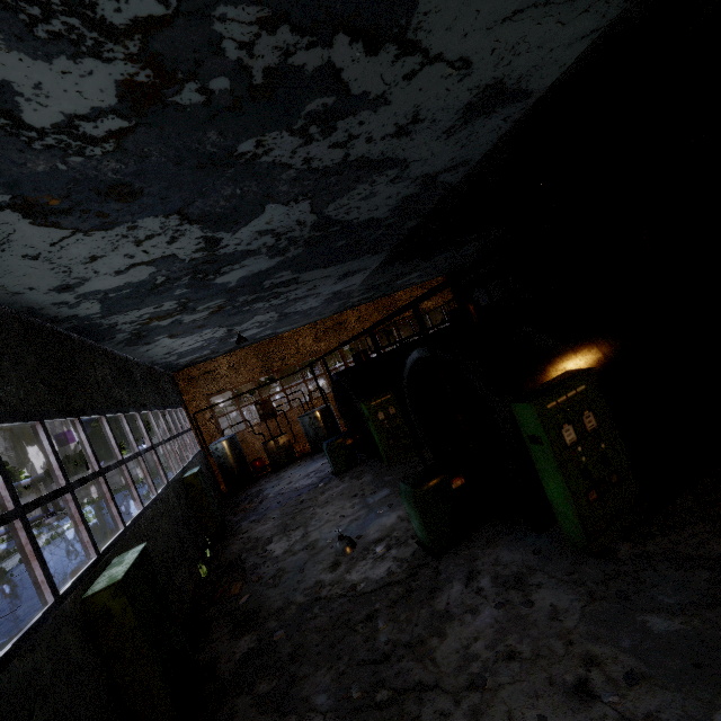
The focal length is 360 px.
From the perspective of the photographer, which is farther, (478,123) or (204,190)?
(478,123)

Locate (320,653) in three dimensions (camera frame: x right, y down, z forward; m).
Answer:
(-0.62, 4.52, 5.55)

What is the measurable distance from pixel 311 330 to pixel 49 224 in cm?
1725

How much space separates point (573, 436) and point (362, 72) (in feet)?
18.1

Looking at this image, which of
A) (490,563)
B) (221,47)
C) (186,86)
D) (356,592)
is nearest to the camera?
(221,47)

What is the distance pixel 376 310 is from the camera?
23016mm

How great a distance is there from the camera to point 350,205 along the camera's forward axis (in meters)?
7.34

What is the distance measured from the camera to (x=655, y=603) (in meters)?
4.24

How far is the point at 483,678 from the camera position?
4.16 metres

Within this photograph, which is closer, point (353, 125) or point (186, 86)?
point (186, 86)

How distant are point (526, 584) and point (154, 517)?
7797mm

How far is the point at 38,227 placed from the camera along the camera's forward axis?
4.32 m

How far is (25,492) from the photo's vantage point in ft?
146

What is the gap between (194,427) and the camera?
18.7 metres

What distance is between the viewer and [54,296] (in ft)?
20.0

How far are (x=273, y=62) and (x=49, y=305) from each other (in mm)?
5796

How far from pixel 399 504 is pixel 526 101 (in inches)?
355

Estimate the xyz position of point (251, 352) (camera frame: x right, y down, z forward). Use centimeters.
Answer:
(-615, -48, 2041)

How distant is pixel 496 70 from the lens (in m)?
4.92

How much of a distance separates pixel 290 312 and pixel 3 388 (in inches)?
444

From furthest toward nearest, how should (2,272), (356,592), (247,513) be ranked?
(247,513) > (356,592) > (2,272)

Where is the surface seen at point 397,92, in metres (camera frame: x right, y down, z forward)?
(0.46, -3.38, 4.55)
